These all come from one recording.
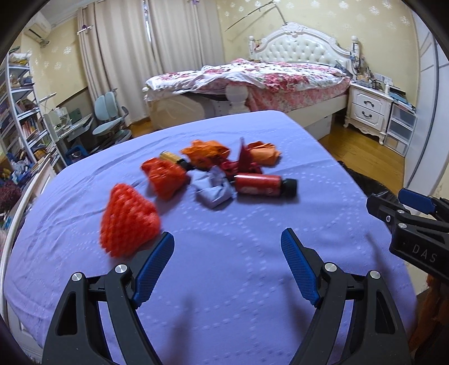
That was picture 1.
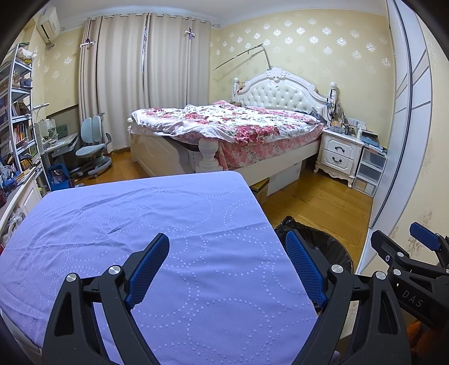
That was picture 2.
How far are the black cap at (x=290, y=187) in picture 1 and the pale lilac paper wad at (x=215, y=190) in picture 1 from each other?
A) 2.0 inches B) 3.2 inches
B) 3.2 inches
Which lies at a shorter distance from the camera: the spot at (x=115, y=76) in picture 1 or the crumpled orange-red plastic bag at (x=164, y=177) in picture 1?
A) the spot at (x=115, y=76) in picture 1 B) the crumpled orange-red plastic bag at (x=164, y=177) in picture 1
B) the crumpled orange-red plastic bag at (x=164, y=177) in picture 1
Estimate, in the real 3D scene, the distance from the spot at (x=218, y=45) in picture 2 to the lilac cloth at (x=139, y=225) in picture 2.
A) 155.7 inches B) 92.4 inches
A) 155.7 inches
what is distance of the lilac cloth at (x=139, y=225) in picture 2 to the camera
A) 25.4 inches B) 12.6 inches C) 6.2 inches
B) 12.6 inches
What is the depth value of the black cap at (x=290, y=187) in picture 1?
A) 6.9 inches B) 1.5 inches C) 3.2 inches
A) 6.9 inches
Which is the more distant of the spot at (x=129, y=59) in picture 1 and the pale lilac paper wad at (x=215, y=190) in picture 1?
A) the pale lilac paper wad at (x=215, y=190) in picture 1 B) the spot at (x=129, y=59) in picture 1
B) the spot at (x=129, y=59) in picture 1
